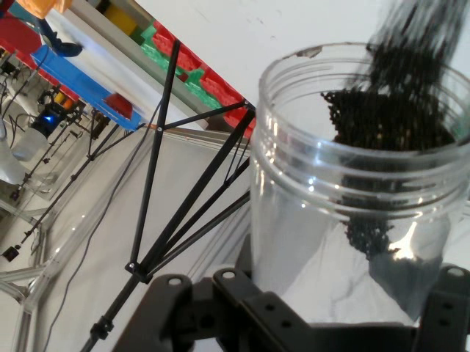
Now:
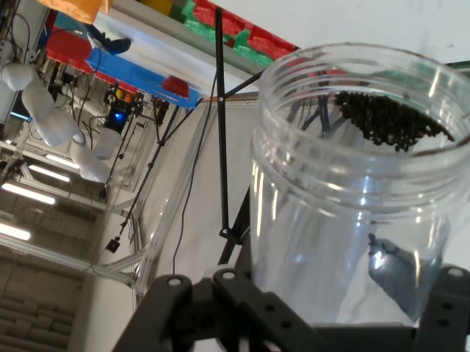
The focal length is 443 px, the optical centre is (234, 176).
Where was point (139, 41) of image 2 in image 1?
[91, 50]
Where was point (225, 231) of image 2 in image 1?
[131, 265]
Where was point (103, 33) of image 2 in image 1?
[55, 32]
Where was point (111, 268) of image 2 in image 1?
[3, 277]
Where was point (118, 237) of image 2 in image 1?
[19, 245]
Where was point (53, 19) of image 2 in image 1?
[8, 5]
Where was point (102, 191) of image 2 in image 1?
[14, 192]
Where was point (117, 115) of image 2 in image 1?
[48, 118]
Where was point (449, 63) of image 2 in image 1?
hidden
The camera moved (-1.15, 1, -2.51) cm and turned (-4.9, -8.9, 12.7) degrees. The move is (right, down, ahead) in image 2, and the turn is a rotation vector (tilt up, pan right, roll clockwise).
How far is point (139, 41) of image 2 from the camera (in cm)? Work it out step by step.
Same point in image 1: (91, 50)
Lens distortion: small
With the camera's turn undone = (91, 50) rotated by (4.9, 8.9, -12.7) degrees = (133, 41)
Disparity in x = 133 - 139 = -6 px, too small to triangulate
Depth by eye ≈ 142.0 cm
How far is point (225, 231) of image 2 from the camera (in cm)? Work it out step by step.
Same point in image 1: (131, 265)
Lens distortion: small
With the camera's turn undone = (131, 265) rotated by (4.9, 8.9, -12.7) degrees = (219, 237)
Disparity in x = 219 - 225 = -6 px, too small to triangulate
Depth by eye ≈ 98.8 cm
